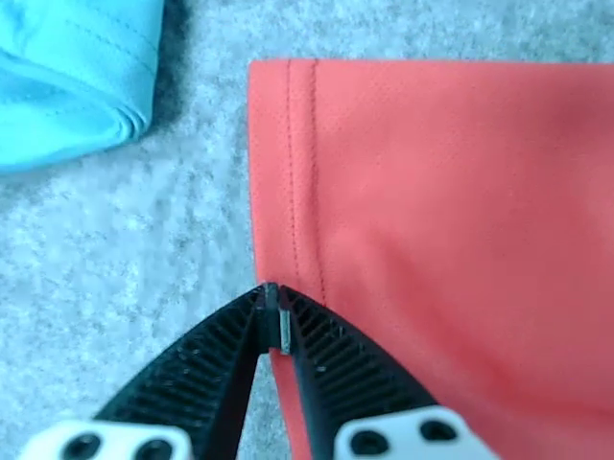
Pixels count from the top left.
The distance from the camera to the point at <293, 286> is 12.6 cm.
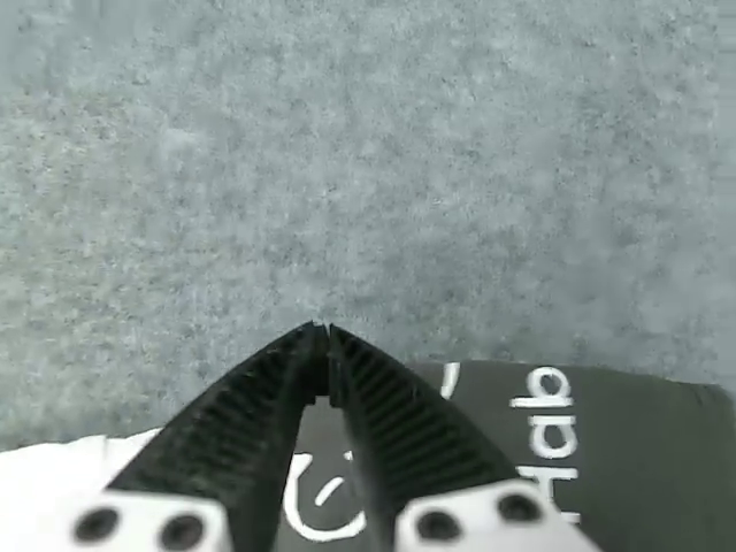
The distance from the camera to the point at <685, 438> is 17.1 cm.
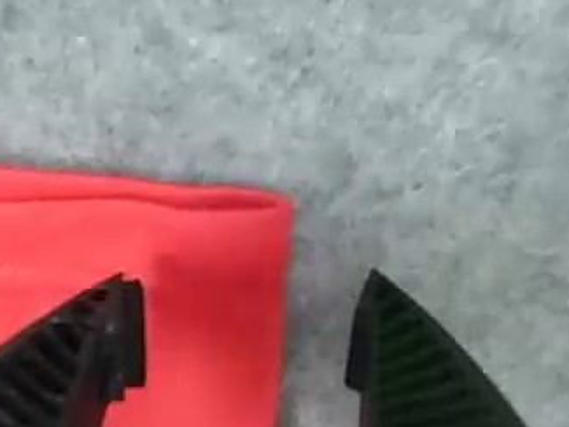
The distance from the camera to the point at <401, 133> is 13.1 cm.
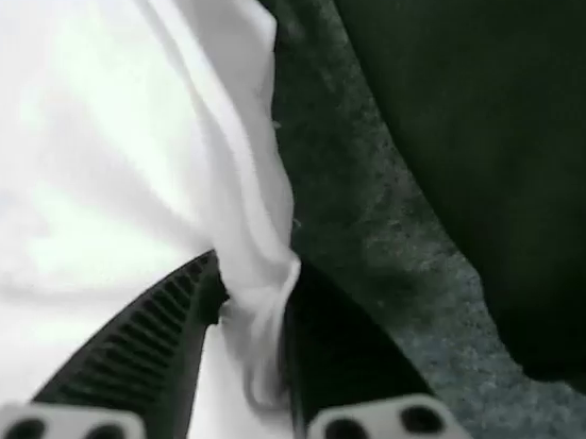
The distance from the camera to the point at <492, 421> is 13.1 cm.
